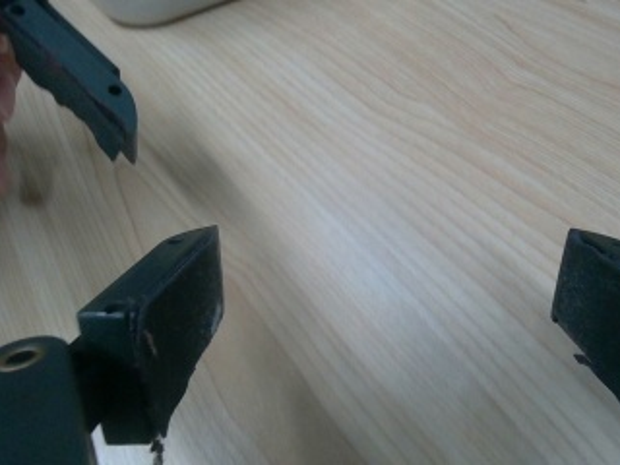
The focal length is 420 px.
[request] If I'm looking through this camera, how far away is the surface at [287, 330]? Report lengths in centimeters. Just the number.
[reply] 13.7
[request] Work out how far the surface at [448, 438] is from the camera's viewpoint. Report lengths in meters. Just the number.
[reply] 0.113
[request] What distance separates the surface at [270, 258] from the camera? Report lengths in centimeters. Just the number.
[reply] 15.3
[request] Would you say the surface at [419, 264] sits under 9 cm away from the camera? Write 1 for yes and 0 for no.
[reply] 0
